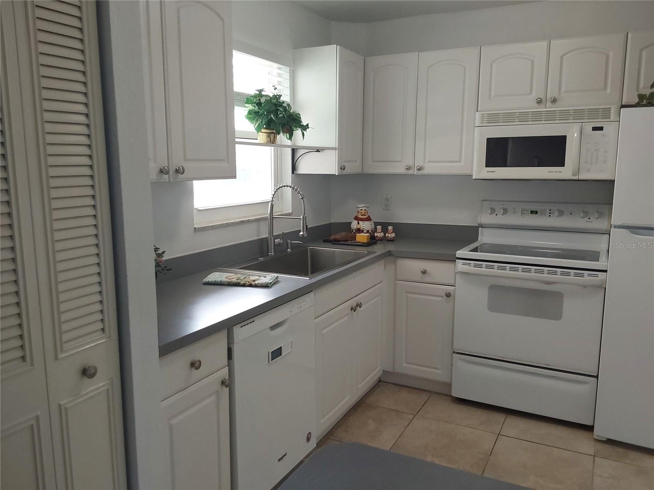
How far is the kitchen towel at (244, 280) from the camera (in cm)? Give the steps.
Edges: (205, 277), (276, 281)
Real span: about 32.6 cm
Span in the image = sqrt((276 - 205)^2 + (281 - 277)^2) = 71 px
Focal length: about 530 px
Distance = focal length * real span / span in the image = 530 * 32.6 / 71 = 243.4 cm
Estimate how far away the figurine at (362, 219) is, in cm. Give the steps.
Edges: (362, 204), (362, 233)
Real span: about 20.5 cm
Span in the image = 233 - 204 = 29 px
Distance = focal length * real span / span in the image = 530 * 20.5 / 29 = 374.7 cm
